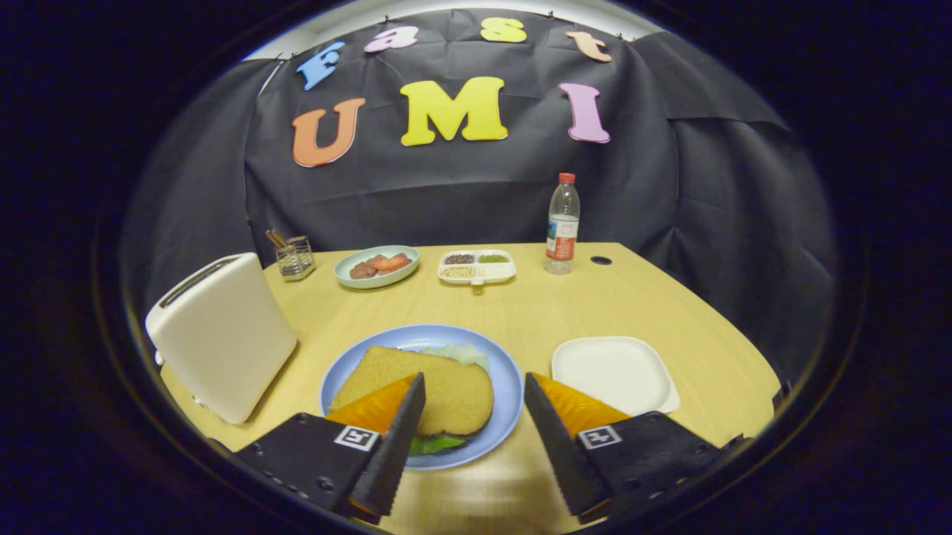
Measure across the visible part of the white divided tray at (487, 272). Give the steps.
Real span ~ 16.8 cm
Edges: (437, 267), (515, 267)
Span in the image = 515 - 437 = 78 px
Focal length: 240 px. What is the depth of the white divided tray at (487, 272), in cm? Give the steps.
Distance = focal length * real span / span in the image = 240 * 16.8 / 78 = 51.7 cm
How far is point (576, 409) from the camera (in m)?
0.089
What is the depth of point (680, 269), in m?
0.733
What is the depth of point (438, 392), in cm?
16.6
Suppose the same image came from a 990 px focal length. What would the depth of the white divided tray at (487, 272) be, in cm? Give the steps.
Distance = focal length * real span / span in the image = 990 * 16.8 / 78 = 213.2 cm
